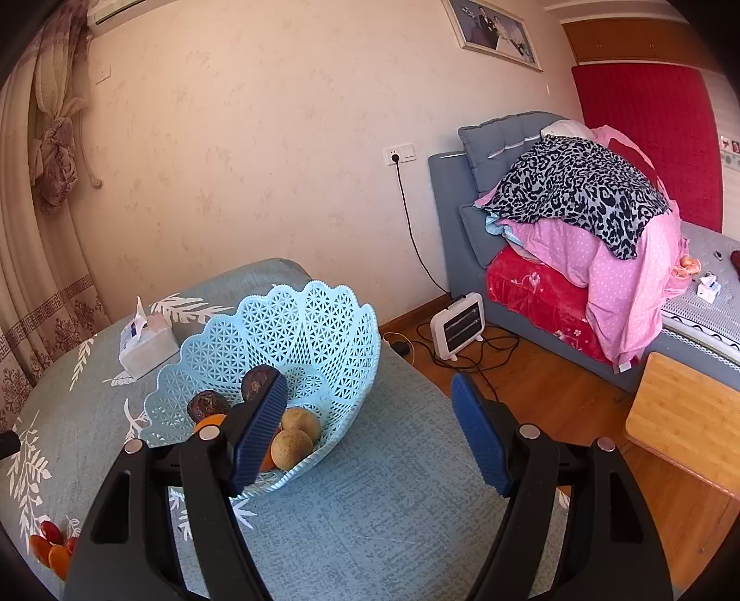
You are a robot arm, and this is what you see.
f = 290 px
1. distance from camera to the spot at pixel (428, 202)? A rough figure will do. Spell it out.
One thousand four hundred twenty-four millimetres
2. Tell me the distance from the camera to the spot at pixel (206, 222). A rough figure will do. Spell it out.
Nine hundred ninety-five millimetres
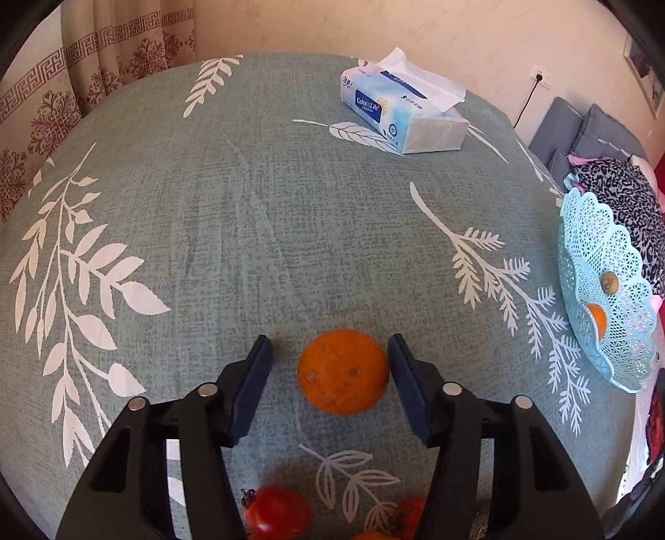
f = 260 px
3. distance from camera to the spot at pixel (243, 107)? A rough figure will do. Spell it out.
Two hundred twenty-five millimetres
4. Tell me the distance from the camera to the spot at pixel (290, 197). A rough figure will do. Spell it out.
One hundred seventy millimetres
